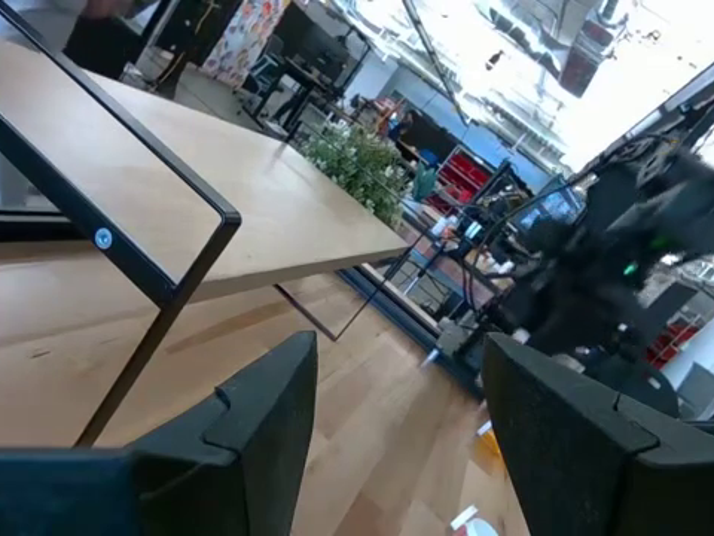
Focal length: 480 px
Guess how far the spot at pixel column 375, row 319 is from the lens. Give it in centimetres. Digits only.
72.9
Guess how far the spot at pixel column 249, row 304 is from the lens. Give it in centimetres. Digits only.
51.9
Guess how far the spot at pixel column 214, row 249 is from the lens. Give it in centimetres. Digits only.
16.7
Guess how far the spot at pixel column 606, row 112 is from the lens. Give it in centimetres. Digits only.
336.5
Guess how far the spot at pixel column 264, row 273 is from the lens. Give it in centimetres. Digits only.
23.0
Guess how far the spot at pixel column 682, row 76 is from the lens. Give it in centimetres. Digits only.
292.6
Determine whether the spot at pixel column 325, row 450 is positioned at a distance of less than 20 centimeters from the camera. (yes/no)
No.
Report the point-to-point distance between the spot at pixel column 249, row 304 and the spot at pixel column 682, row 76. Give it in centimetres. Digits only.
343.6
